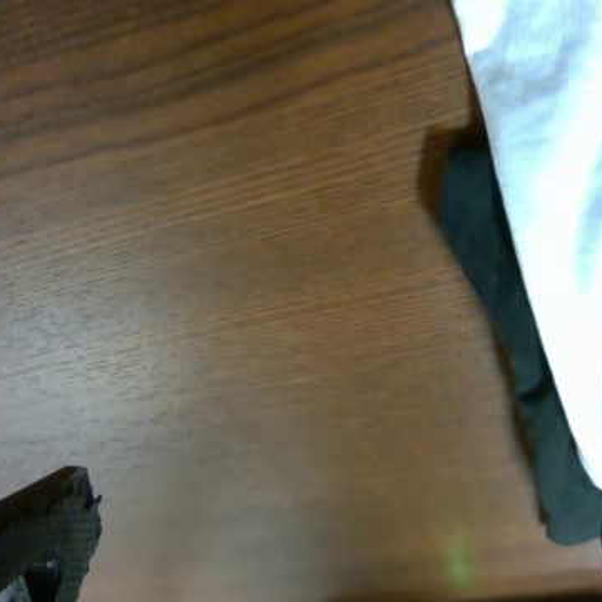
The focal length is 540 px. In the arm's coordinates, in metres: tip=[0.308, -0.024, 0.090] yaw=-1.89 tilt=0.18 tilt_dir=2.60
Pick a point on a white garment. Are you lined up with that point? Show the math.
White garment: at (597, 69)
Going straight down, the gripper lands at: (364, 231)
Error right in the picture: about 0.061 m
Error up in the picture: about 0.052 m
Picture right, in the arm's axes = (cos(yaw), sin(yaw)) = (cos(-1.89), sin(-1.89)) = (-0.314, -0.949)
Picture up, in the arm's axes = (-sin(yaw), cos(yaw)) = (0.949, -0.314)
Move = error right * picture right + error up * picture up = 0.061 * (-0.314, -0.949) + 0.052 * (0.949, -0.314) = (0.030, -0.074) m
Goal = tip + move = (0.308, -0.024) + (0.030, -0.074) = (0.338, -0.098) m
Length of the move = sqrt(0.030^2 + (-0.074)^2) = 0.080 m
Lined up (within 0.02 m)? 0.080 >= 0.02, so no
